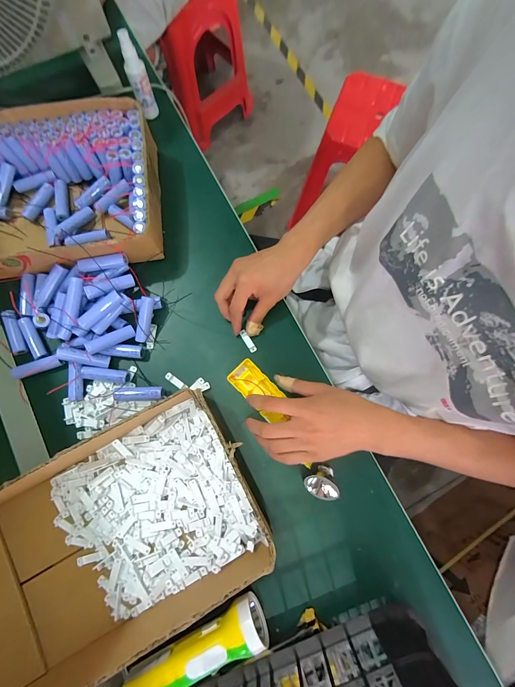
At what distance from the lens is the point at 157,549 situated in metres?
0.374

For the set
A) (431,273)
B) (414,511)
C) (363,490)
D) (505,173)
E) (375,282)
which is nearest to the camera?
(505,173)

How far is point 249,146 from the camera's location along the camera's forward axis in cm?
141.0

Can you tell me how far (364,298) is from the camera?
0.384 metres

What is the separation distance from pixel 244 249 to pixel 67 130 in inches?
11.80

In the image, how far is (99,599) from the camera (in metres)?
0.368

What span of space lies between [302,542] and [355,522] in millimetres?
75

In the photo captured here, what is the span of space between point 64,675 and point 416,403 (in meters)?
0.523

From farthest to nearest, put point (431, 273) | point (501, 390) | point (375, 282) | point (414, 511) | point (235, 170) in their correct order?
1. point (235, 170)
2. point (414, 511)
3. point (375, 282)
4. point (431, 273)
5. point (501, 390)

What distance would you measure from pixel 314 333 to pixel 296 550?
0.341 metres

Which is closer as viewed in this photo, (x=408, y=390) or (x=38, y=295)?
(x=408, y=390)

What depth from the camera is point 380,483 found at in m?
0.404

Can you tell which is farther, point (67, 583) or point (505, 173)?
point (67, 583)

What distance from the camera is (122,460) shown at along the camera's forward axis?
39.6cm

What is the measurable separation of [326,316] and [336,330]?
0.032 meters

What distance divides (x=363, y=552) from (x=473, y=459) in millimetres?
185

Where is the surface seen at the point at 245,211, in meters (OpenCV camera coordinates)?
(-0.054, -0.588, 1.320)

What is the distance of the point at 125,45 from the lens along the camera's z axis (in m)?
0.422

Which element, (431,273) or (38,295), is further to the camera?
(38,295)

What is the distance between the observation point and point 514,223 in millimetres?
205

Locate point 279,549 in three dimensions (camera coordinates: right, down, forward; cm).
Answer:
(2.9, 26.9, 38.6)

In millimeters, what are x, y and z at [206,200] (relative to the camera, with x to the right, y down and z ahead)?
(-86, -242, 500)

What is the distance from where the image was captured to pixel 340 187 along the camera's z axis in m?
0.425
